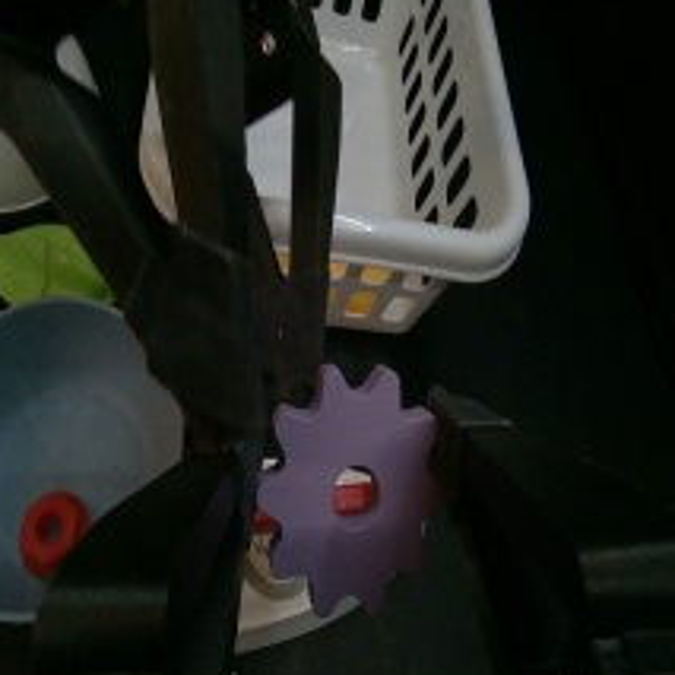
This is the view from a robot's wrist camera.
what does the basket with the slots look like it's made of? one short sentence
it looks like it's made of plastic.
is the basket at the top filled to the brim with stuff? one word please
no
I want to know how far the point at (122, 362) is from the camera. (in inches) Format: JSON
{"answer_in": 10.8}
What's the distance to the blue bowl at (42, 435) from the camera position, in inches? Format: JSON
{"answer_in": 10.4}
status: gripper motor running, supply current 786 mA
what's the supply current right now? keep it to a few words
786 mA
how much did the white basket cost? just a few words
can't tell from the photo
